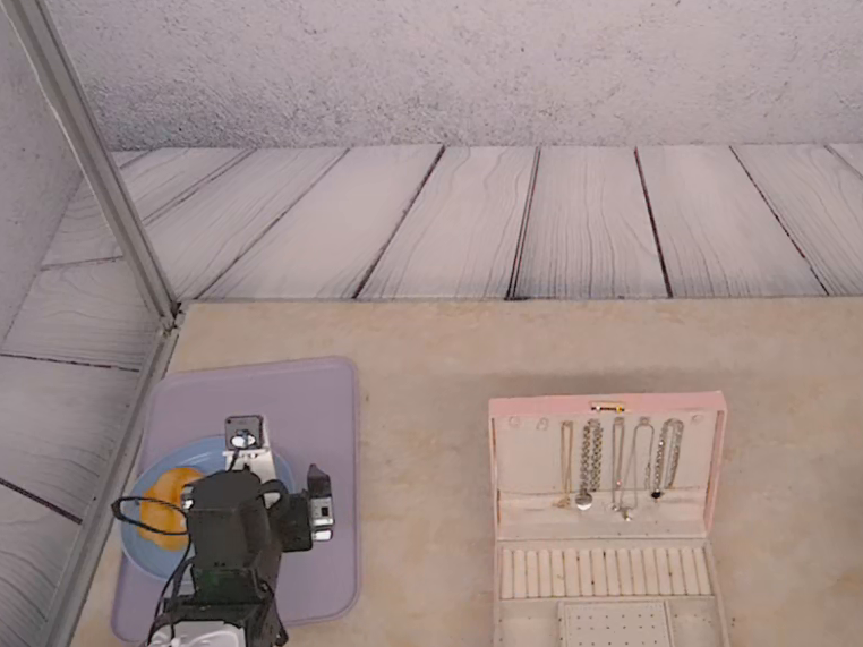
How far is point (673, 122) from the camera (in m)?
1.052
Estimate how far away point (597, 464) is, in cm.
86.6
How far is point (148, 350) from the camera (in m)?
1.239
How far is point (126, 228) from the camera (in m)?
1.140
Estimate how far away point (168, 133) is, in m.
1.062
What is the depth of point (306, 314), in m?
1.239
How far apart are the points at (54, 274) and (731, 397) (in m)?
0.811
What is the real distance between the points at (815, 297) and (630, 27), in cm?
50.6
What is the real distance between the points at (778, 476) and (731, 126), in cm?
43.6
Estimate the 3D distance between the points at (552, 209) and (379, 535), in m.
0.480
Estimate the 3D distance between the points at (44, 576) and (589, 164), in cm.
81.3
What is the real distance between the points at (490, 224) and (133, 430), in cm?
56.0
